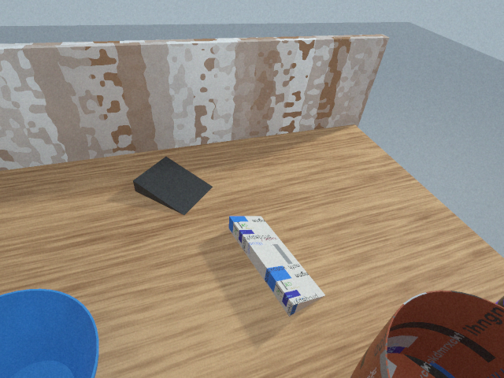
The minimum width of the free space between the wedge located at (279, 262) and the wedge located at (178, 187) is 7 centimetres.
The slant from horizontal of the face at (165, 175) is 13°.
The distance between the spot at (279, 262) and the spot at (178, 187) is 20 centimetres.
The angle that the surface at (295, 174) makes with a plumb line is 90°.
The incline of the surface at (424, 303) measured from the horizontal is 90°.
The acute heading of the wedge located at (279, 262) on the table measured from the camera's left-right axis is 59°.
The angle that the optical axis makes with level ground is 42°.
